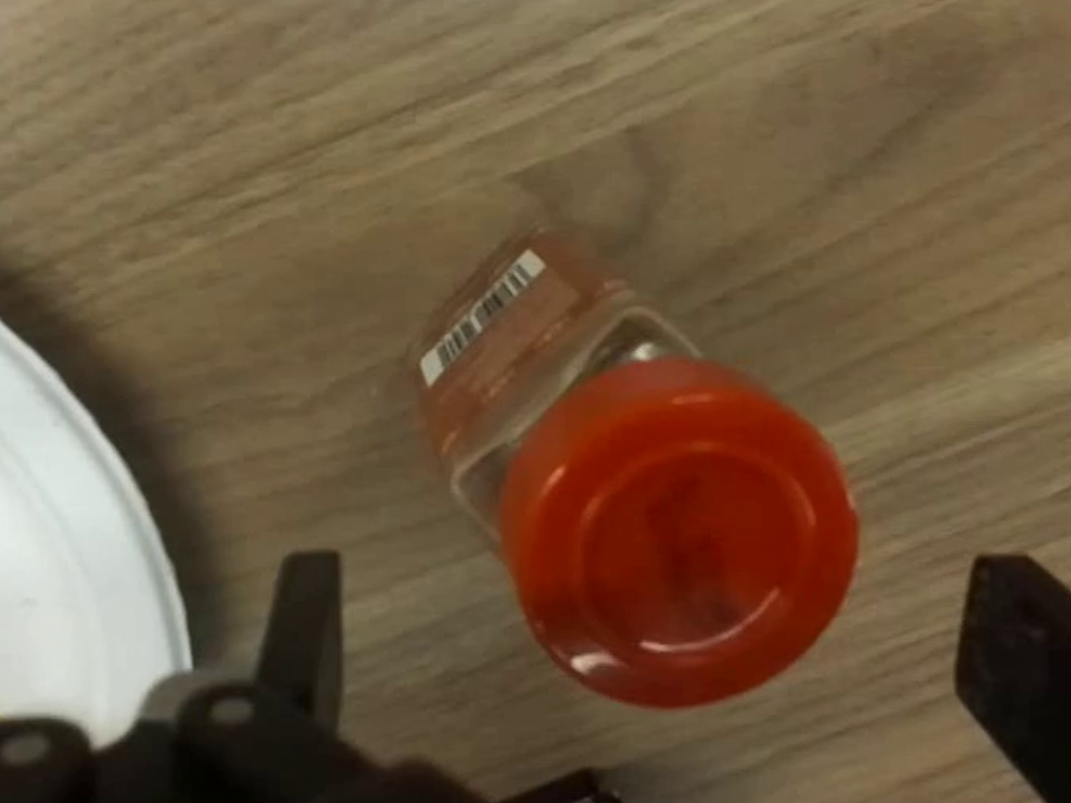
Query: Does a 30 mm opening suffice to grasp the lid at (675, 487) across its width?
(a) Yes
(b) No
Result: (b)
